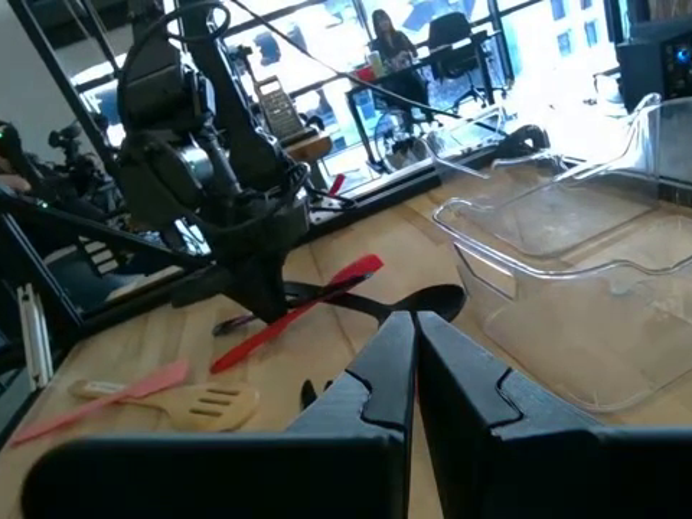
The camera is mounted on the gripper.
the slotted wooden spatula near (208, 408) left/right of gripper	left
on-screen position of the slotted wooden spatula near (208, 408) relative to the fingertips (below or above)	below
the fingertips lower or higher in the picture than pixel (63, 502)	higher
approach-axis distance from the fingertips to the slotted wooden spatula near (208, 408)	0.241 m
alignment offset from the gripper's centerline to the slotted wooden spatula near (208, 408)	left by 0.160 m and down by 0.214 m
